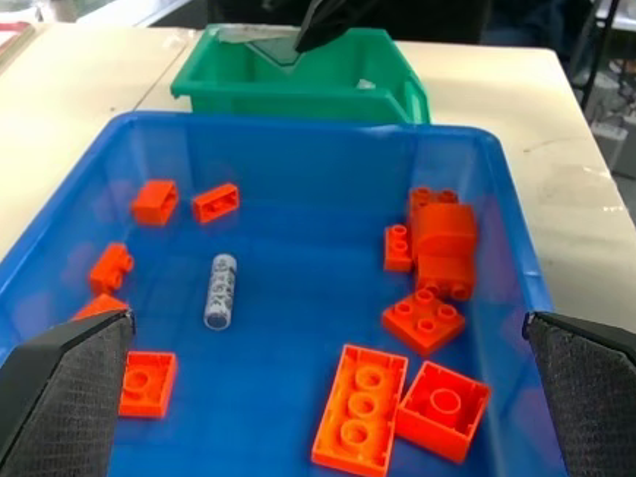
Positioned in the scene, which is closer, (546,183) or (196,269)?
(196,269)

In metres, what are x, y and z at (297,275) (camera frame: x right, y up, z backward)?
(-0.012, -0.022, -0.326)

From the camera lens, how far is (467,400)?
9.52 inches

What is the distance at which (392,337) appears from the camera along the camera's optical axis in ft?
0.95

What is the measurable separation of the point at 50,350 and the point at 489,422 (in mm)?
211

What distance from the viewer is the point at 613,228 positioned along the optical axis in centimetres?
39.3

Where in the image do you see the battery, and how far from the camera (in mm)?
(220,287), 297 mm

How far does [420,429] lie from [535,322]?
144 mm

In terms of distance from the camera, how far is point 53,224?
270 mm

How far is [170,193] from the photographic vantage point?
37.1 cm

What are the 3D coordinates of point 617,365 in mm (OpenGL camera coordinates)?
(39, -17, -77)

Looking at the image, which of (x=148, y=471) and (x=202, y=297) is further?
(x=202, y=297)

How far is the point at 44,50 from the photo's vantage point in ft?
2.12

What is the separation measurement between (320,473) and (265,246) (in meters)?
0.15

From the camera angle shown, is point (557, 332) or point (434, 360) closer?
point (557, 332)

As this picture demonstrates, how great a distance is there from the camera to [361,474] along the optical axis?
8.93 inches

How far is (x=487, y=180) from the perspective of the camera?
0.32 m

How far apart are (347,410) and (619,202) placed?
0.935 feet
